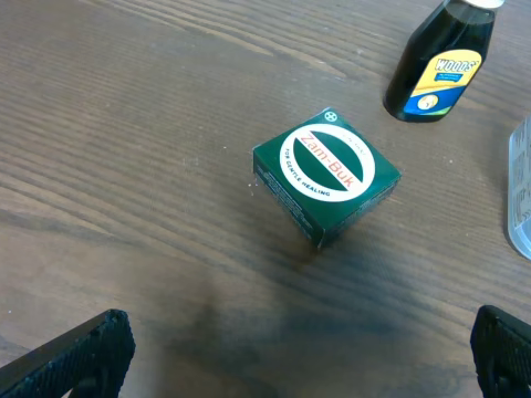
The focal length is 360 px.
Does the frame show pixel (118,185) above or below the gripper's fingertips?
Pixel (118,185) appears above the gripper's fingertips in the frame.

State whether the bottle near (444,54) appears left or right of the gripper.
Hmm, right.

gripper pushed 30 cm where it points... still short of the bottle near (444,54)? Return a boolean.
False

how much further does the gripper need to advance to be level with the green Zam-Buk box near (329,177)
That'd be 11.8 cm.

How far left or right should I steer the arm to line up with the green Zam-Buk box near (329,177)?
2.1 cm right.

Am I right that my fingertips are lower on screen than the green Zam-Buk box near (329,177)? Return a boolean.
True.

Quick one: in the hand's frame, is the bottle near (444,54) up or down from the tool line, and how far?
About 5.6 cm up.

